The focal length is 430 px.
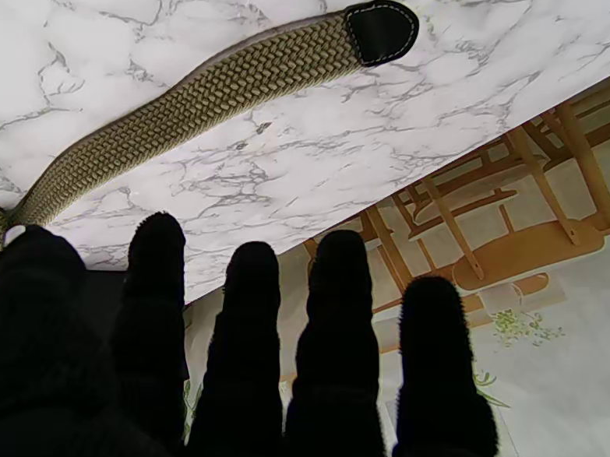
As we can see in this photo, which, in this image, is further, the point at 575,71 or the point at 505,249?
the point at 505,249

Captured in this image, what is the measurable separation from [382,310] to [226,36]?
55.7 cm

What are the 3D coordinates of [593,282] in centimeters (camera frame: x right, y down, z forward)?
(35.2, 6.8, 59.6)

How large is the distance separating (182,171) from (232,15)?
0.151m

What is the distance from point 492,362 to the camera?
616 millimetres

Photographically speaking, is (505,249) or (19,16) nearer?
(19,16)

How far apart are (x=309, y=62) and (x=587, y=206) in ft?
1.727

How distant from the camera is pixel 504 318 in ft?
2.053

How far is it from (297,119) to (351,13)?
95mm

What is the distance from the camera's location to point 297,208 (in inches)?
19.44

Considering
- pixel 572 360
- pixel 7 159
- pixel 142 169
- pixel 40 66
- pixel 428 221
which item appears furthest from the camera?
pixel 428 221

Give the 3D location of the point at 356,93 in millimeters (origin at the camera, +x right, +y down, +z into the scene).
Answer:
(35, -96, 315)

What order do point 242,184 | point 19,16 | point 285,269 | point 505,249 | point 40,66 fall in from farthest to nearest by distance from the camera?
point 285,269 → point 505,249 → point 242,184 → point 40,66 → point 19,16

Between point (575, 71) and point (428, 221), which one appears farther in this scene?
point (428, 221)

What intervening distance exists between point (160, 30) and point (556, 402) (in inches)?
24.11

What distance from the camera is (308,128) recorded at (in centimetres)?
33.8

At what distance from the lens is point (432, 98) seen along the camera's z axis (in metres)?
0.361

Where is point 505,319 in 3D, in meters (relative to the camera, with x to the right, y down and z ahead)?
(0.262, 0.122, 0.624)

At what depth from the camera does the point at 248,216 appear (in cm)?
46.6

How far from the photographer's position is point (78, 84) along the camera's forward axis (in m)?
0.209

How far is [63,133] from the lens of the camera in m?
0.239

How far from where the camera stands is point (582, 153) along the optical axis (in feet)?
2.093

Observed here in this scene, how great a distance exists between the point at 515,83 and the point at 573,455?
1.456ft
